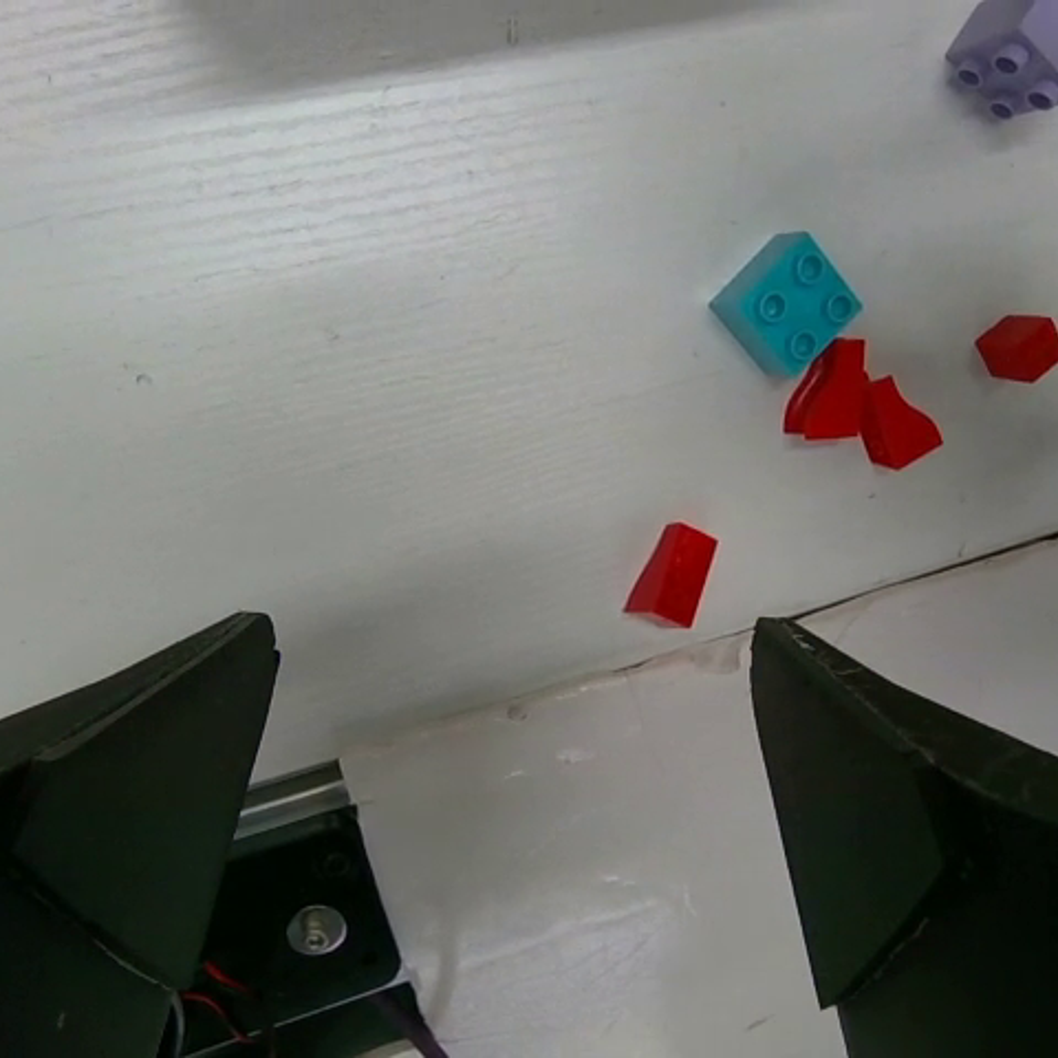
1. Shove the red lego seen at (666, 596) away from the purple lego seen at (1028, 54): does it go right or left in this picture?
left
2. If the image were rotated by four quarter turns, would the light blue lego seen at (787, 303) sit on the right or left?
right
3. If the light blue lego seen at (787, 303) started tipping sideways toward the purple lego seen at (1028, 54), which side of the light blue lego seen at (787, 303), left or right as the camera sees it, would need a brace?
right
